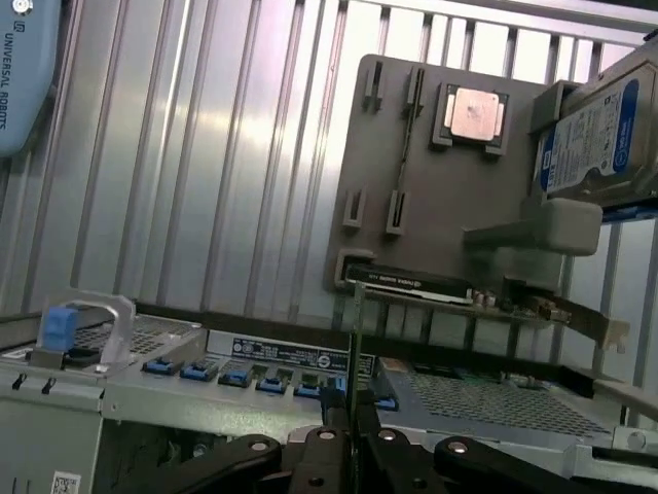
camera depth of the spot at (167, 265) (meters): 0.361
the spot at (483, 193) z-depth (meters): 0.356
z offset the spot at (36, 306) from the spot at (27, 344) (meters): 0.128
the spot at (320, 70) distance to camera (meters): 0.369
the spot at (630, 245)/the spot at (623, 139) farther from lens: spot at (630, 245)
